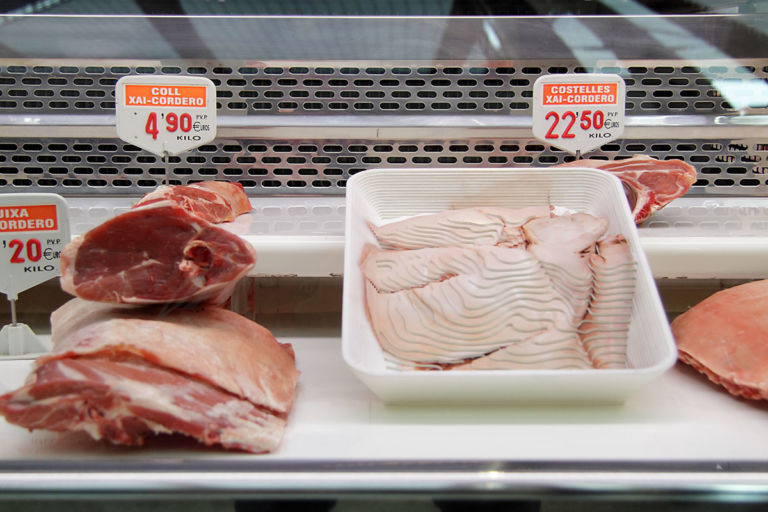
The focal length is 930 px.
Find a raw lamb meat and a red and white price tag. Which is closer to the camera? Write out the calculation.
Raw lamb meat: at (500, 291), depth ≈ 74.1 cm
Red and white price tag: at (165, 112), depth ≈ 91.2 cm
Comparison: 74.1 < 91.2
Answer: raw lamb meat
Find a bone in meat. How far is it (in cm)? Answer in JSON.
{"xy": [646, 181], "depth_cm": 91.7}
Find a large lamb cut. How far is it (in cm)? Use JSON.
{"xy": [155, 258], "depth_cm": 72.0}
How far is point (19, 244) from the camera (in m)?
0.788
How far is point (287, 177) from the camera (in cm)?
101.6
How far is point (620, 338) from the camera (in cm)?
74.2
